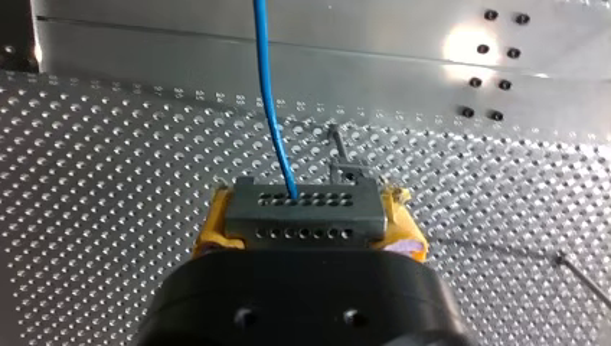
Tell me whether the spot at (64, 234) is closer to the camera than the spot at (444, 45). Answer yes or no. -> no
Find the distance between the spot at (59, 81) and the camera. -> 44 cm
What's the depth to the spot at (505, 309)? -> 54 cm
